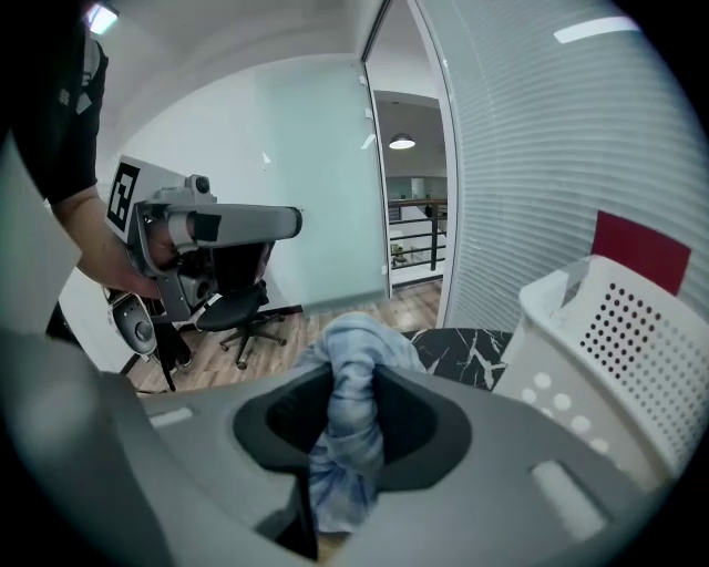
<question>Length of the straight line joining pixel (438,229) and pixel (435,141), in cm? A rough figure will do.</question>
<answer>About 171 centimeters.</answer>
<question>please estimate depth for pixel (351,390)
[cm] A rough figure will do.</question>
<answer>That's 9 centimeters.</answer>
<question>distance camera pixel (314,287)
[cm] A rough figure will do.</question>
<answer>169 centimeters from the camera.</answer>
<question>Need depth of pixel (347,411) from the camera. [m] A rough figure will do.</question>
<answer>It's about 0.09 meters away.</answer>
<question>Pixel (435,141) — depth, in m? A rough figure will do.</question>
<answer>Looks like 2.12 meters.</answer>
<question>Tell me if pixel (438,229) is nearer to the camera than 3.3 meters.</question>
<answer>Yes</answer>
